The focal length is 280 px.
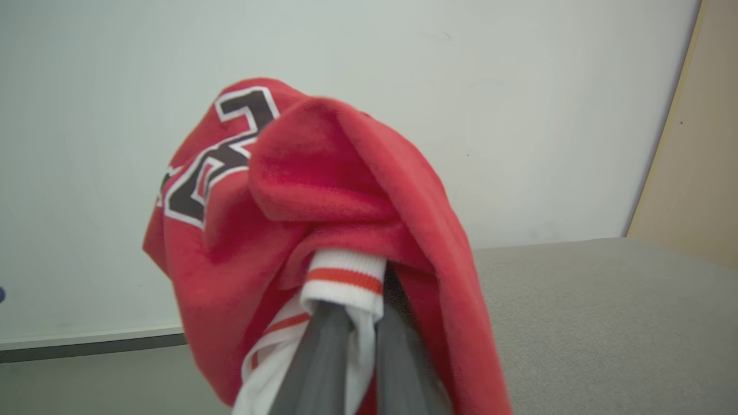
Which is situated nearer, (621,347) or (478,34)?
(621,347)

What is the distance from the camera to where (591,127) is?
0.864 m

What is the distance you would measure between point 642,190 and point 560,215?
0.391 metres

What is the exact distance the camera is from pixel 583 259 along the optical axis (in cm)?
55.4

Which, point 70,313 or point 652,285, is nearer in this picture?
point 652,285

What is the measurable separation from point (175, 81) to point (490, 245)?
0.952 meters

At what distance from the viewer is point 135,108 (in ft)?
1.867

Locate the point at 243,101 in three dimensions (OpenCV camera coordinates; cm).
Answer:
(-4.3, -4.5, 9.8)

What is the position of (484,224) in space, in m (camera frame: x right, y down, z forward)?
(0.371, -0.020, 0.891)

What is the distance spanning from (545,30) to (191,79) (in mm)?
881

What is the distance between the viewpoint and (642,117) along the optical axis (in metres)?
0.906

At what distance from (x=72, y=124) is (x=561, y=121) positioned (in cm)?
122.8

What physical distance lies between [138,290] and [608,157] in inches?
58.08

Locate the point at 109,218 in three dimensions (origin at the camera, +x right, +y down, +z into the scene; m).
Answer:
(-0.587, -0.029, 0.624)

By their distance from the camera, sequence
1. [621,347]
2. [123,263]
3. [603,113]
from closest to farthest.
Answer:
[621,347] → [123,263] → [603,113]

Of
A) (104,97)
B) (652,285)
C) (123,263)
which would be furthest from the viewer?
(123,263)

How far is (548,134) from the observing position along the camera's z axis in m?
0.832

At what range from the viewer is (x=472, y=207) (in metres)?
0.860

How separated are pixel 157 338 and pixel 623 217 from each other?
162.3 cm

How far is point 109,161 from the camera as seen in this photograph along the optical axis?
1.924 feet

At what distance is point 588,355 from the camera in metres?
0.318

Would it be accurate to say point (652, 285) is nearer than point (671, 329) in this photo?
No

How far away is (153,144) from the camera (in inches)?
23.64
